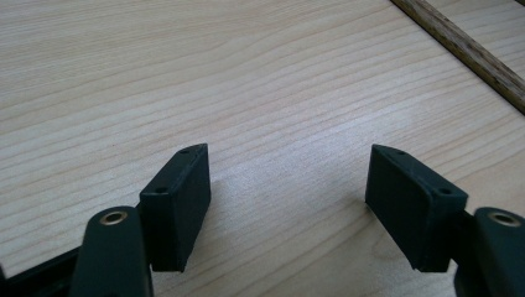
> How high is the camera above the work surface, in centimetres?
About 10.4 cm.
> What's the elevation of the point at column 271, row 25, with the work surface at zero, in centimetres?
About 0.0 cm.
